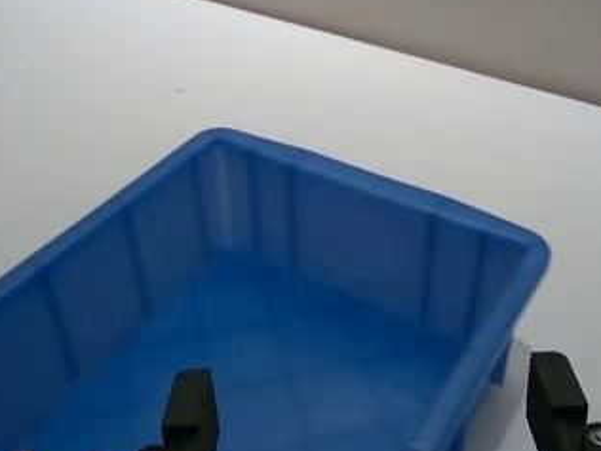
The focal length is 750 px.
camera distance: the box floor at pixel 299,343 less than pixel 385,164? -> yes
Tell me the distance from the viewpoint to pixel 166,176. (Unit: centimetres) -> Somewhere near 34.8cm.
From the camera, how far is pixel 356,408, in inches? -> Somewhere near 13.0in.
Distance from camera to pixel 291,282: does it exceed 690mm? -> no
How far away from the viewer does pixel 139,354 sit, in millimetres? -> About 354mm from the camera.
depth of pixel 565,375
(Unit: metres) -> Close to 0.165m.
